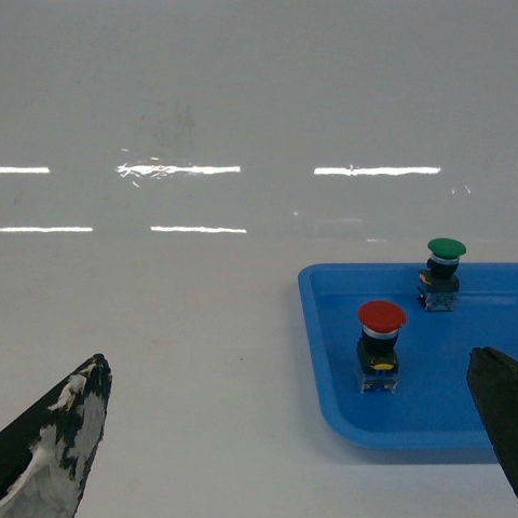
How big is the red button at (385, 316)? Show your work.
Real span ≈ 3.8 cm
Edge pixels: (358, 316), (406, 316)
Span in the image = 406 - 358 = 48 px
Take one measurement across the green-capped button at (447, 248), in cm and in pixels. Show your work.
Real span ≈ 3.9 cm
Edge pixels: (428, 248), (465, 248)
Span in the image = 465 - 428 = 37 px
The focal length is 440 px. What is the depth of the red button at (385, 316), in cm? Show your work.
Depth = focal length * real span / span in the image = 440 * 3.8 / 48 = 34.8 cm
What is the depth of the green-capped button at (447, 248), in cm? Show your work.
Depth = focal length * real span / span in the image = 440 * 3.9 / 37 = 46.4 cm
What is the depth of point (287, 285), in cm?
54.0
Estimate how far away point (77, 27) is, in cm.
62.4
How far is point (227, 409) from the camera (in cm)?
36.5
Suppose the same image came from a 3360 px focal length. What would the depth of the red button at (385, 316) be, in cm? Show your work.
Depth = focal length * real span / span in the image = 3360 * 3.8 / 48 = 266.0 cm
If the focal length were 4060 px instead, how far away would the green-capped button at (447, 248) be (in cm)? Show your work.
Depth = focal length * real span / span in the image = 4060 * 3.9 / 37 = 427.9 cm
